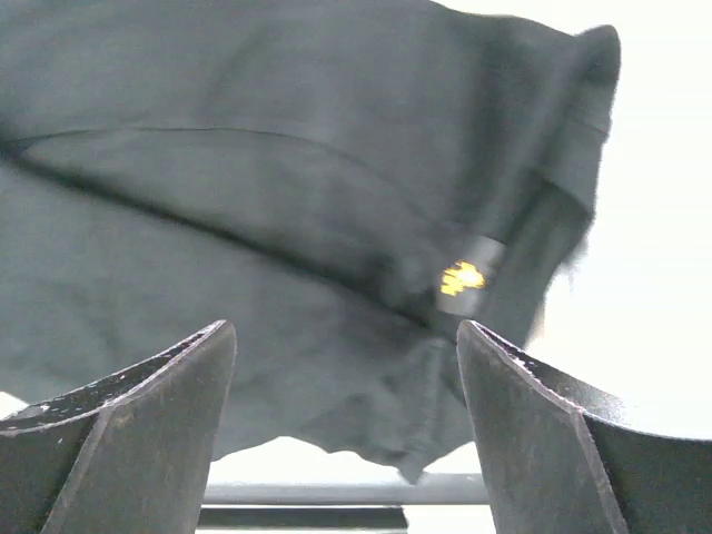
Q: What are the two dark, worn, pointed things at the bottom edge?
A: The gripper's fingers.
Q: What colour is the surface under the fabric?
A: The surface under the fabric is white.
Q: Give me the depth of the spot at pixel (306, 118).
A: Roughly 21.9 cm
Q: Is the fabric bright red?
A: No, it's black or dark grey.
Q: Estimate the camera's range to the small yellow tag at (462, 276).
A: Roughly 23.9 cm
